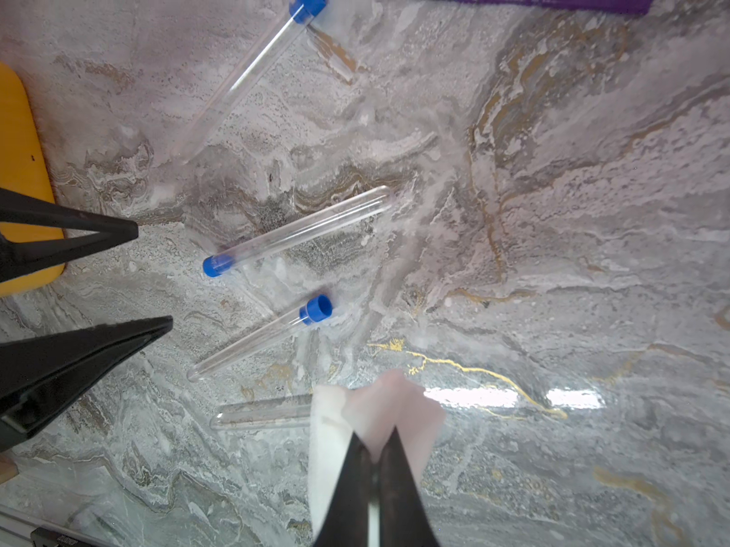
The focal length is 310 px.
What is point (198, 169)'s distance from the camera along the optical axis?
9.83 inches

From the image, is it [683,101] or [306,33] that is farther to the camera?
[306,33]

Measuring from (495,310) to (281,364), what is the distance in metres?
0.163

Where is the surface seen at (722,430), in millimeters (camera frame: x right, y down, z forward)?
(167, 68, 141)

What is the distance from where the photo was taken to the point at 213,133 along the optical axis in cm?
23.9

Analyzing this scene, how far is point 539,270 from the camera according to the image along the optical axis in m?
0.162

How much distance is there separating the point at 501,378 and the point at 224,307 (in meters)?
0.216

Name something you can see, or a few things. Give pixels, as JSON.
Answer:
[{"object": "white wipe", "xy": [327, 426]}]

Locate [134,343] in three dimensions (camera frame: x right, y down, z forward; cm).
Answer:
(-13.4, 3.8, 18.1)

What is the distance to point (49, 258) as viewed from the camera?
0.187 metres

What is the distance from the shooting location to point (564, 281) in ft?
0.518

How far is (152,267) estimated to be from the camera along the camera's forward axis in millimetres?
290

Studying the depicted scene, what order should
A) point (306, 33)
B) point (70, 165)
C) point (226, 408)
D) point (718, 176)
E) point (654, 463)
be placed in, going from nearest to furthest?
point (718, 176), point (654, 463), point (306, 33), point (226, 408), point (70, 165)

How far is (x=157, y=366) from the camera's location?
0.309 metres

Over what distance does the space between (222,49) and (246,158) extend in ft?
0.245

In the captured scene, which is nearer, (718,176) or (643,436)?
(718,176)

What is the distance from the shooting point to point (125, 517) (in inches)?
14.87

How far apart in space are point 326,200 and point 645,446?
0.217m
